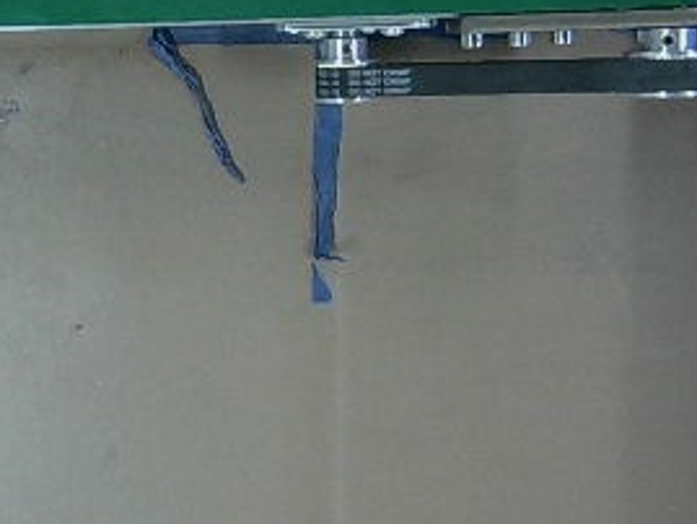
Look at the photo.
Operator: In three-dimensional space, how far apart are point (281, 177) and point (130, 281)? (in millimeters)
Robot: The distance of point (281, 177) from point (130, 281) is about 69 mm.
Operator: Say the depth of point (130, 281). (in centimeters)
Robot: Point (130, 281) is at a depth of 44.8 cm.
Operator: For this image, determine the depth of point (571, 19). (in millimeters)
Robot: The range from the camera to point (571, 19) is 372 mm.
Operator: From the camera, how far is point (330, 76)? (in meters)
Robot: The distance from the camera to point (330, 76) is 0.398 m.
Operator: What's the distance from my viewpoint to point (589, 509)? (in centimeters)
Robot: From the lens, point (589, 509) is about 48.3 cm away.
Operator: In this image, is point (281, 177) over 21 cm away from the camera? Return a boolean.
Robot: True
